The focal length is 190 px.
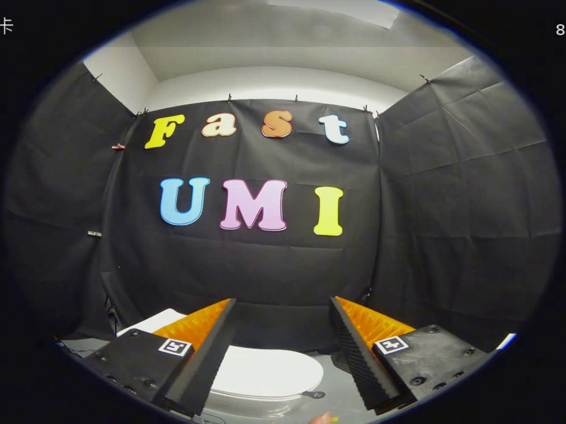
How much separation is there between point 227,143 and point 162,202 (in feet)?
1.98

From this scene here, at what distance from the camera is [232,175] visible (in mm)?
1093

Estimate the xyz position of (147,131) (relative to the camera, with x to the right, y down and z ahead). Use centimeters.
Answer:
(-109.5, -75.3, 108.4)

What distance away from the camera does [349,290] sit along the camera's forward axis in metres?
1.02

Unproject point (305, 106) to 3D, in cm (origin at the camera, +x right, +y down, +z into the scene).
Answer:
(16.2, -90.8, 121.1)

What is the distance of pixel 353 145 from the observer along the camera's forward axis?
1167mm

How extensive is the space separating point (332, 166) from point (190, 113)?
3.813 feet

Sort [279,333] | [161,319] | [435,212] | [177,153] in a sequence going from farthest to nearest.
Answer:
1. [177,153]
2. [279,333]
3. [435,212]
4. [161,319]

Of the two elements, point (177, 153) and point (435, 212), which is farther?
point (177, 153)

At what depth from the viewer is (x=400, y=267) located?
858 mm

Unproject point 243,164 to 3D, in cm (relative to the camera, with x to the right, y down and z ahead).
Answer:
(-24.3, -33.2, 110.8)

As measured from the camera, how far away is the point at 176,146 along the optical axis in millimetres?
1089

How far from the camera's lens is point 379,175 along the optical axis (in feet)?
3.72

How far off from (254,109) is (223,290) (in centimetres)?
140.1

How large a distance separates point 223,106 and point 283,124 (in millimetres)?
518

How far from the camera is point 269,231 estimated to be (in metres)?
1.05

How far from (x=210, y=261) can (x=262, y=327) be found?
579 mm

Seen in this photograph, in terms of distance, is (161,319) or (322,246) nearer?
(161,319)

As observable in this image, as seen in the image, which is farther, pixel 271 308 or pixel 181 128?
pixel 181 128

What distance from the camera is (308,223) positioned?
1.06 metres

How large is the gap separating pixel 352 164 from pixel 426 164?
0.50 metres

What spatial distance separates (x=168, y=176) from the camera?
1055 millimetres

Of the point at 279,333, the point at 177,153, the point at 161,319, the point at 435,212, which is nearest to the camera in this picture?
the point at 161,319
